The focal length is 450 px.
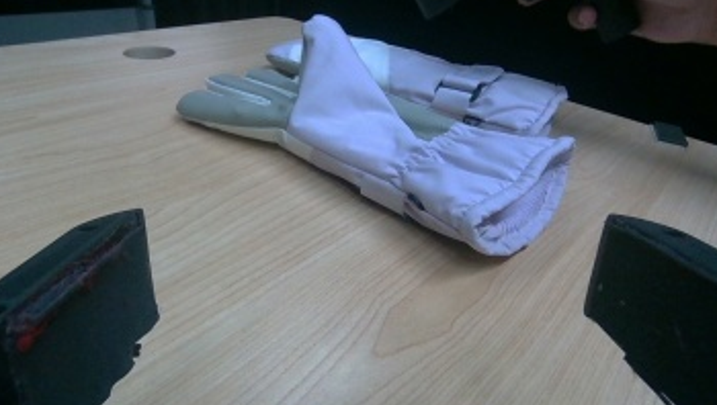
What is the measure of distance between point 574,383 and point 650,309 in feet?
0.325

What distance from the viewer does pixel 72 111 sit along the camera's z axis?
0.302 meters

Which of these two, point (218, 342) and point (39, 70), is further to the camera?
point (39, 70)

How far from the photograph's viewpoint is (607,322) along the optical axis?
8.8 centimetres

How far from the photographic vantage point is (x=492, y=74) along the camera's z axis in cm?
35.2

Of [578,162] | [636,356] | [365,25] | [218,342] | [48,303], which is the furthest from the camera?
[365,25]

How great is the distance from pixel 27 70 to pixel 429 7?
33.6 cm

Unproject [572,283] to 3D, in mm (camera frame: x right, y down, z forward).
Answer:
(98, 37, 210)

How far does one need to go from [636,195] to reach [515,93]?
105mm

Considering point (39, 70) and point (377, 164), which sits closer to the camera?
point (377, 164)

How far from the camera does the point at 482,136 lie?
250mm

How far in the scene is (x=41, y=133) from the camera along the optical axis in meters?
0.269

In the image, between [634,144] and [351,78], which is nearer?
[351,78]

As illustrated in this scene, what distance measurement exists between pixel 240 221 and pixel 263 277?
0.043 m

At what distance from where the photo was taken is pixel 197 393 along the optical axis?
0.137 meters

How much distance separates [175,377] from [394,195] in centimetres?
12.9

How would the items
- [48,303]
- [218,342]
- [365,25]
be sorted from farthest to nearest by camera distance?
[365,25] > [218,342] > [48,303]

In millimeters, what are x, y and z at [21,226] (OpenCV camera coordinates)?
(-155, 11, 192)

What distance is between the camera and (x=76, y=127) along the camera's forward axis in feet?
0.926

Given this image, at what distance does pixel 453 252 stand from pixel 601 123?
0.257m

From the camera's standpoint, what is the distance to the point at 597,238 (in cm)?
24.4

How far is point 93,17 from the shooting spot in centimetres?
136.1

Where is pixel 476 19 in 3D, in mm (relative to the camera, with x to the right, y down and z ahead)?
(133, -209, 522)
